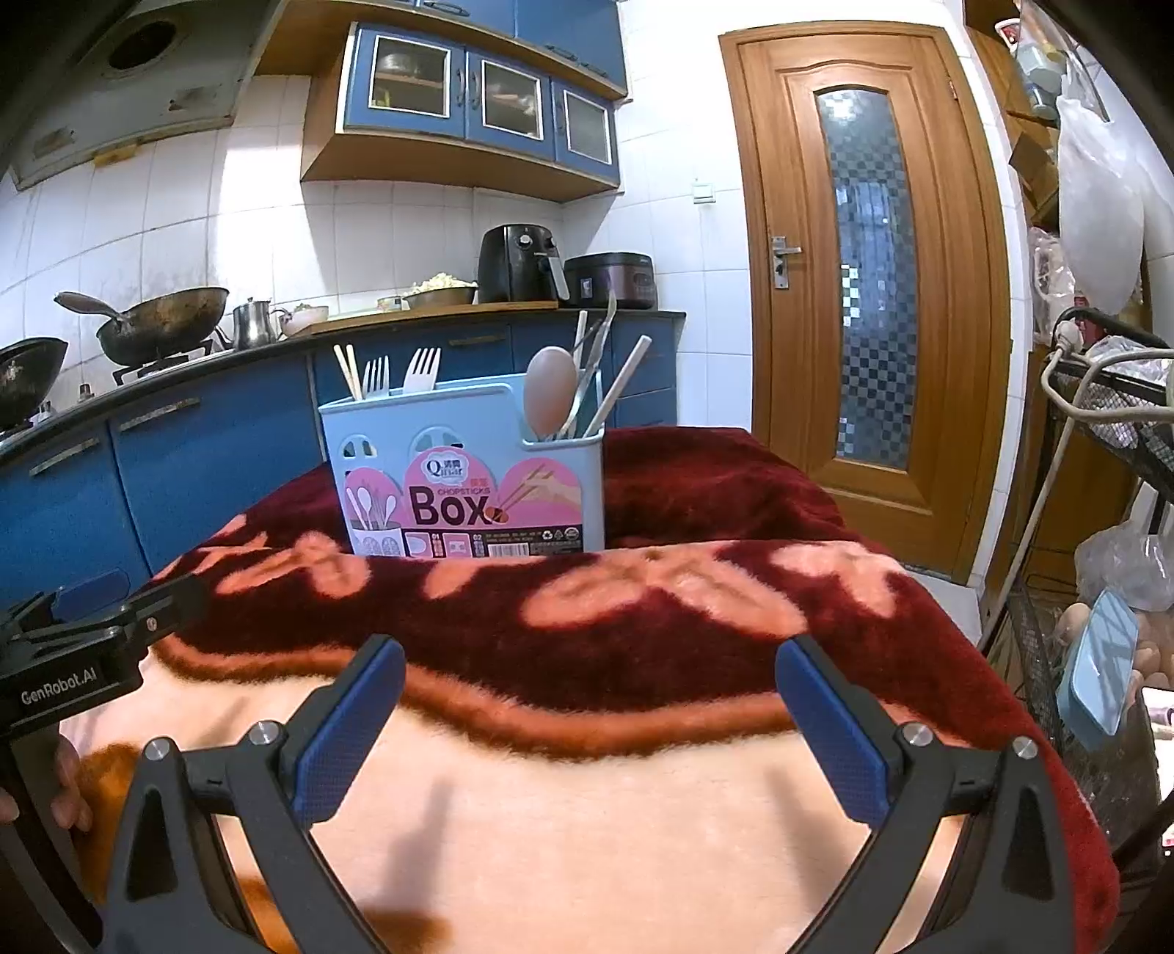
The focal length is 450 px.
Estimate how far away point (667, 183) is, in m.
1.298
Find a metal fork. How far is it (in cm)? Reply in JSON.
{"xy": [422, 372], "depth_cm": 31.0}
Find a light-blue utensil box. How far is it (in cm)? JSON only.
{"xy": [446, 472], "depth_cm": 26.2}
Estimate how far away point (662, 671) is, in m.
0.173
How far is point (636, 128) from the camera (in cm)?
125.3
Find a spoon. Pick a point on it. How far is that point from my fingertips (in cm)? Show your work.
Where the fingertips would meet: pixel (592, 633), depth ≈ 12.9 cm
Spoon: pixel (552, 376), depth ≈ 22.2 cm
Forward = object depth − fingertip depth = 22.2 − 12.9 = 9.3 cm
Right of the fingertips ≈ -2.0 cm
Down from the fingertips ≈ -10.4 cm
Total distance = √(forward² + right² + down²) = √(9.3² + (-2.0)² + (-10.4)²) = 14.1 cm
